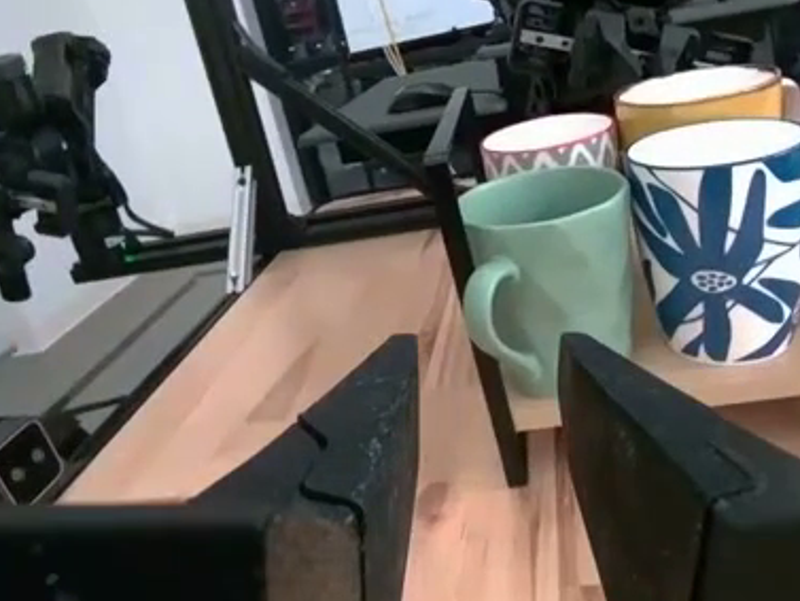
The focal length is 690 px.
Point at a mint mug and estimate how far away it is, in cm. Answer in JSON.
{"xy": [559, 285], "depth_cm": 31.3}
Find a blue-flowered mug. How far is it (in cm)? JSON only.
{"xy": [737, 243], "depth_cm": 30.7}
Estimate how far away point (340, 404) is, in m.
0.08
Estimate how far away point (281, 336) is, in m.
0.60
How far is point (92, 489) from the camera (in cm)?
44.1
